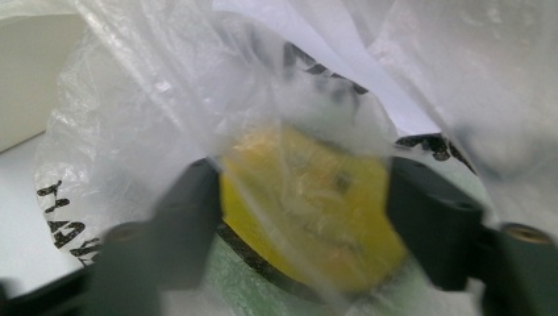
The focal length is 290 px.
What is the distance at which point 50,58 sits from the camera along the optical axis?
6.85 inches

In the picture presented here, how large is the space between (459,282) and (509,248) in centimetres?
1.8

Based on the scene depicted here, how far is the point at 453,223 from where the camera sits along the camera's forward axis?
2.76 inches

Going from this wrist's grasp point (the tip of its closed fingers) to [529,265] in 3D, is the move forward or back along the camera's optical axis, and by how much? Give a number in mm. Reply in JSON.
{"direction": "back", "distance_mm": 58}

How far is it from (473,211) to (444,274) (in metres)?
0.019

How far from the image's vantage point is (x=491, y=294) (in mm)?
61

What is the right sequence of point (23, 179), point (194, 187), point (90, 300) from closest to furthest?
point (90, 300) < point (194, 187) < point (23, 179)

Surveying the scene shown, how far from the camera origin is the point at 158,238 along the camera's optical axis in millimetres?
62

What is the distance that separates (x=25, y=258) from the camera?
147mm

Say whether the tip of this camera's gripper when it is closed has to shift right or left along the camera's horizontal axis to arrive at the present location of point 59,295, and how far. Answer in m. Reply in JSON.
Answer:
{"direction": "left", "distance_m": 0.052}

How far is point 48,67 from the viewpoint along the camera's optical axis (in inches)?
6.92

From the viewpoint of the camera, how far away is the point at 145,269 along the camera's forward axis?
55 mm

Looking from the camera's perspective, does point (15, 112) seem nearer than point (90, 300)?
No

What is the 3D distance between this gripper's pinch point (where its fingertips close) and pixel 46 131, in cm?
19.6

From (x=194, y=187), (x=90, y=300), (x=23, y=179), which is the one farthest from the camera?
(x=23, y=179)

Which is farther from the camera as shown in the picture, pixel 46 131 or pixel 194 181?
pixel 46 131

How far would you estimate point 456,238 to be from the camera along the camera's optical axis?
0.231ft

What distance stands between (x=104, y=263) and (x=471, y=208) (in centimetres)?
8.1

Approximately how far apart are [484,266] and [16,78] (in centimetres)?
23.8

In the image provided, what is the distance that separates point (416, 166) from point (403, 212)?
0.052 feet

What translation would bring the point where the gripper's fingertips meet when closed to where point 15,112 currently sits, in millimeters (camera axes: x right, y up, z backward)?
(-174, 35, -66)

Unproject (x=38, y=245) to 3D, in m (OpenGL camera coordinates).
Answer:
(-0.128, -0.047, -0.152)

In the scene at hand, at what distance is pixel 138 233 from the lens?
62mm

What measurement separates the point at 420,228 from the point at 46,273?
6.81 inches

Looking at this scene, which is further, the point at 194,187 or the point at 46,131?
the point at 46,131

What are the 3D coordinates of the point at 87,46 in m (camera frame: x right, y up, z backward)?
(-0.122, 0.071, -0.181)

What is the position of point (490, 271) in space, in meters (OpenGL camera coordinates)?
(0.047, -0.025, -0.063)
